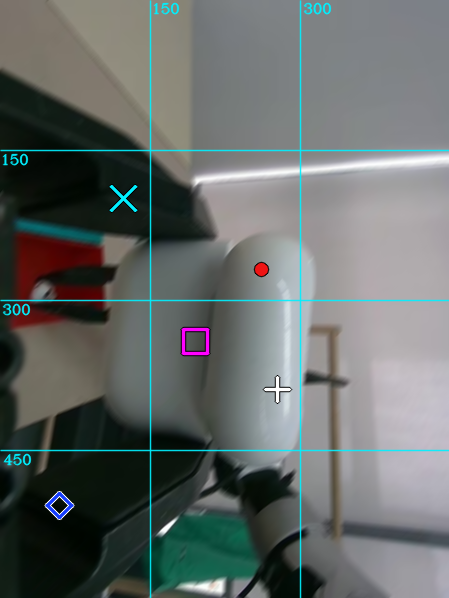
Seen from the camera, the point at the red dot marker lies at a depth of 7.7cm.
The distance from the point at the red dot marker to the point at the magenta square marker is 2.5cm.
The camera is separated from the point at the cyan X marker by 6.4cm.
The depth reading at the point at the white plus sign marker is 7.6cm.
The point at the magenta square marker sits 9.0cm from the camera.
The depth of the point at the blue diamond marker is 6.4cm.
